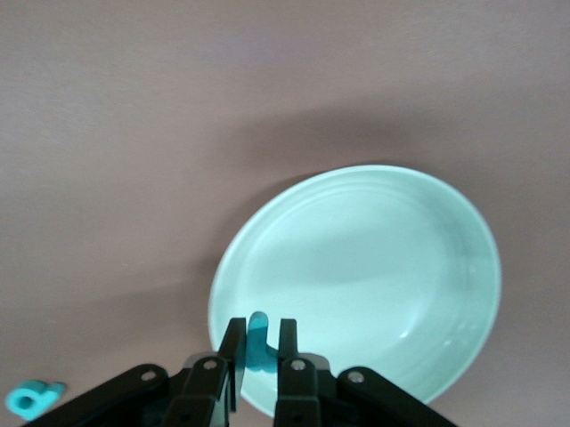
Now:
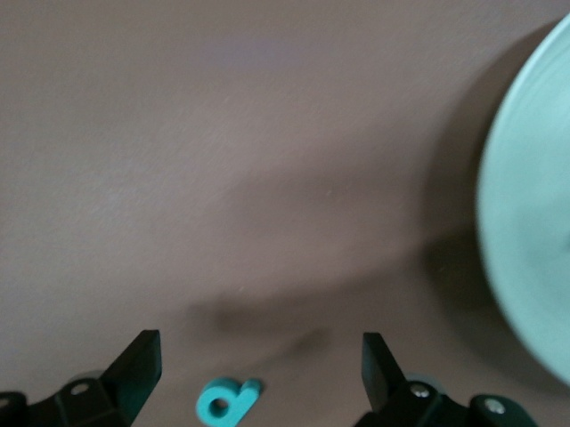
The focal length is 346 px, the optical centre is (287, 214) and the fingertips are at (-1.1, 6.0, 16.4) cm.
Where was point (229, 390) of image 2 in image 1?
[35, 391]
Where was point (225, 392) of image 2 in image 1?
[31, 393]
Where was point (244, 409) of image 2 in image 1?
[45, 404]
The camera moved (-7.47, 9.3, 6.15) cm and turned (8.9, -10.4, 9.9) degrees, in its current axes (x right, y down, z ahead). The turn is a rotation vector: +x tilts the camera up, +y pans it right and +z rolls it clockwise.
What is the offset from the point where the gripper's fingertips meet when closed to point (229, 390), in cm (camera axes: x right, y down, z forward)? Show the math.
Match in image 1: (35, 391)
Lens distortion: small
With the camera's turn undone = (35, 391) rotated by (-8.9, 10.4, -9.9) degrees = (138, 479)
Disparity in x = 138 - 229 = -91 px
Pixels from centre = 138 - 287 = -149 px
Depth = (focal length · move right - pixels from centre · move ahead) / disparity = (346 · (-7.47) - (-149) · 6.15) / (-91) = (-2584.62 - (-916.35)) / (-91) = -1668.27 / (-91) = 18.3 cm
Right of the camera = (x - centre x) · depth / focal length = (229 - 287) · 18.3 / 346 = -3.1 cm
Down from the camera = (y - centre y) · depth / focal length = (390 - 214) · 18.3 / 346 = 9.3 cm
From the fingertips = (right, down, depth) - fingertips = (-3.1, 9.3, 18.3) - (-1.1, 6.0, 16.4) = (-2.0, 3.3, 1.9) cm
Between the fingers? no
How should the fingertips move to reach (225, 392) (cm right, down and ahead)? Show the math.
Match in image 1: (31, 393)
Lens distortion: small
With the camera's turn undone = (31, 393) rotated by (-8.9, 10.4, -9.9) degrees = (135, 481)
Disparity in x = 135 - 225 = -90 px
Pixels from centre = 135 - 287 = -152 px
Depth = (focal length · move right - pixels from centre · move ahead) / disparity = (346 · (-7.47) - (-152) · 6.15) / (-90) = (-2584.62 - (-934.8)) / (-90) = -1649.82 / (-90) = 18.3 cm
Right of the camera = (x - centre x) · depth / focal length = (225 - 287) · 18.3 / 346 = -3.3 cm
Down from the camera = (y - centre y) · depth / focal length = (392 - 214) · 18.3 / 346 = 9.4 cm
From the fingertips = (right, down, depth) - fingertips = (-3.3, 9.4, 18.3) - (-1.1, 6.0, 16.4) = (-2.2, 3.4, 1.9) cm
Between the fingers? no
